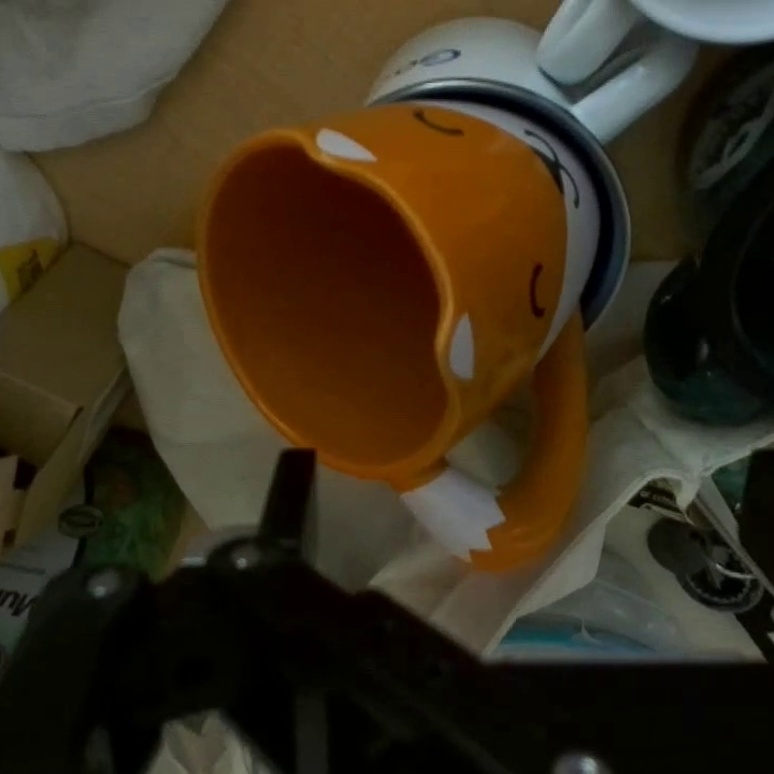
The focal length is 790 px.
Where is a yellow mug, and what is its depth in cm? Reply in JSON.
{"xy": [395, 320], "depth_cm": 21.8}
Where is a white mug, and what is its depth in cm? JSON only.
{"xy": [489, 52], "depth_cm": 22.9}
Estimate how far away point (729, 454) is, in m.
0.257
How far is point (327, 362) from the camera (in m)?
0.213
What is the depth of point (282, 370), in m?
0.210
